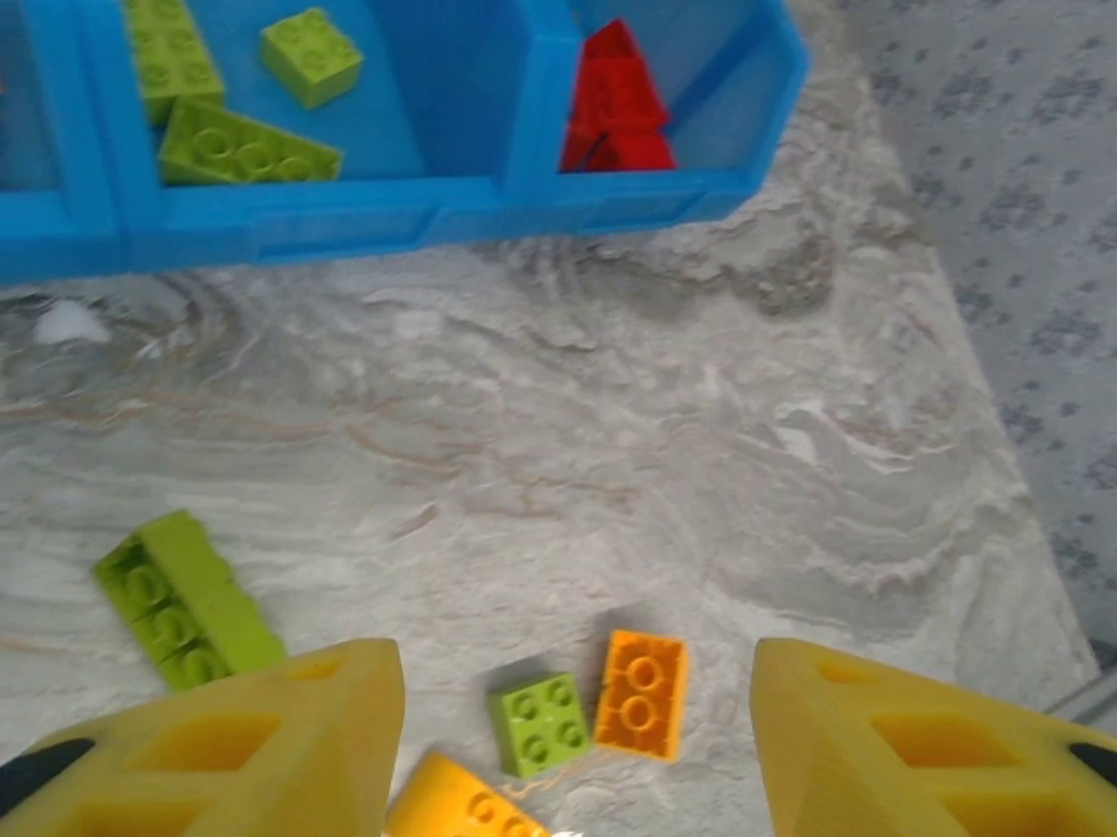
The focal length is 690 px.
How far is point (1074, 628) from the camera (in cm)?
48.5
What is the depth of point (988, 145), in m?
0.587
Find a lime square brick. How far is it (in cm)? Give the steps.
Pixel: (316, 61)
Opposite edges: (283, 81), (337, 32)
Size in pixels = sqrt((337 - 283)**2 + (81 - 32)**2) = 73 px
True size ~ 3.4 cm
Depth = focal length * true size / size in pixels = 690 * 3.4 / 73 = 32.1 cm
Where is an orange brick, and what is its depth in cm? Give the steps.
Pixel: (646, 666)
Opposite edges: (634, 752), (654, 637)
Size in pixels = sqrt((654 - 634)**2 + (752 - 637)**2) = 117 px
True size ~ 4.7 cm
Depth = focal length * true size / size in pixels = 690 * 4.7 / 117 = 27.7 cm
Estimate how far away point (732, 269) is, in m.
0.431
